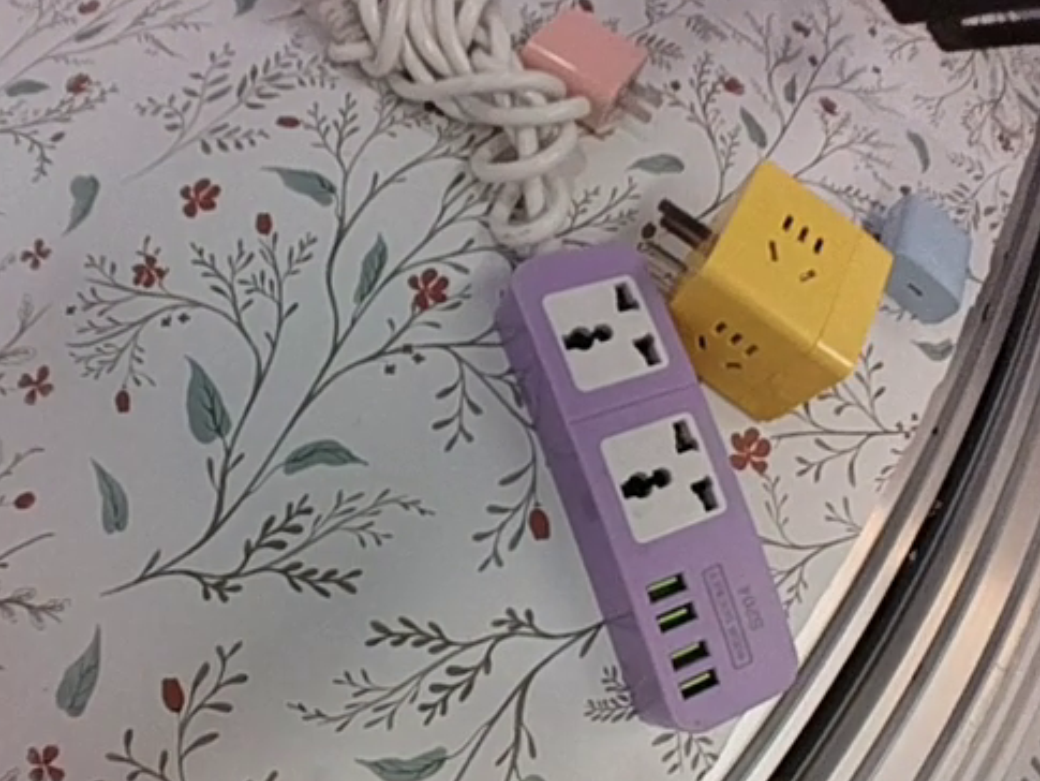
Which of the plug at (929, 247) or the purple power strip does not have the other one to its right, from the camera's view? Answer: the plug
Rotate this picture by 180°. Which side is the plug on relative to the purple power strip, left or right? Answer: left
